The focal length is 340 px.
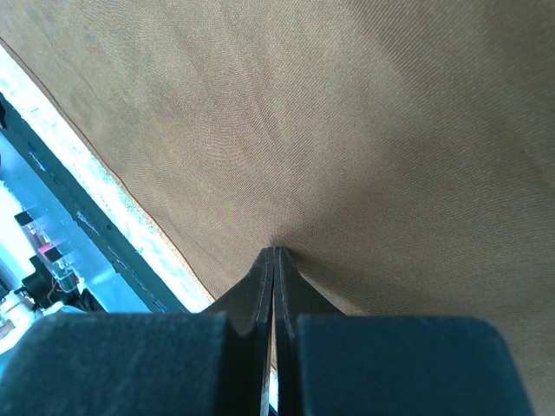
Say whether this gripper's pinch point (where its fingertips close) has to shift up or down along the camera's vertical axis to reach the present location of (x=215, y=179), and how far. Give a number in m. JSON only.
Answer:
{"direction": "up", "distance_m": 0.034}

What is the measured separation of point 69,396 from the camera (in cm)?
3.0

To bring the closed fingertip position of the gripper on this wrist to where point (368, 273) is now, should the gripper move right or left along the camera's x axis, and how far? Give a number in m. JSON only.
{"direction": "right", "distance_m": 0.035}

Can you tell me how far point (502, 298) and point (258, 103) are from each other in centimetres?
9.6

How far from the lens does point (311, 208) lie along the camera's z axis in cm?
12.7

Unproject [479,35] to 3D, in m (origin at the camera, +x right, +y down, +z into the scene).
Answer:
(0.040, -0.035, 0.067)

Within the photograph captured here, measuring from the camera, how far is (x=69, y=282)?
0.902m

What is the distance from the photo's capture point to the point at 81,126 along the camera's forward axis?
0.760 feet

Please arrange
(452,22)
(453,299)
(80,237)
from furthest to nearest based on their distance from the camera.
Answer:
(80,237)
(453,299)
(452,22)

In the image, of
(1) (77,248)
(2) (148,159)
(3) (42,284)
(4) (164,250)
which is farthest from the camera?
(3) (42,284)

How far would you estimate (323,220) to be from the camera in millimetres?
126

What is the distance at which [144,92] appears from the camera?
157 millimetres

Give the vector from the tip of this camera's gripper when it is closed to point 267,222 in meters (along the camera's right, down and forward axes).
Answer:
(-0.003, -0.015, 0.000)

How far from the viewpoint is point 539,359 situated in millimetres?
97

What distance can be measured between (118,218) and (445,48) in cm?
28.3

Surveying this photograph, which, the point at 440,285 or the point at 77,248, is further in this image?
the point at 77,248

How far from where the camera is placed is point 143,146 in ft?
0.615

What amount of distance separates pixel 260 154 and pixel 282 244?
4.2cm

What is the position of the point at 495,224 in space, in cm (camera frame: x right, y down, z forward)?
(5.5, 0.3, 8.6)

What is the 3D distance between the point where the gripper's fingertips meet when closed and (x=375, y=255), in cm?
4.8

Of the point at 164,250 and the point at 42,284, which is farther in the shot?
the point at 42,284

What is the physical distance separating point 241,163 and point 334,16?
0.228 feet

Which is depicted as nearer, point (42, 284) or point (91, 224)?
point (91, 224)

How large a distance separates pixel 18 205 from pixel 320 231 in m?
0.897

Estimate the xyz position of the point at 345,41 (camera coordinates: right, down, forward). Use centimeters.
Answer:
(1.7, -4.4, 8.7)

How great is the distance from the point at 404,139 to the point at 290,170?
4.5 centimetres

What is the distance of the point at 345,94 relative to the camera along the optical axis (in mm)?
94
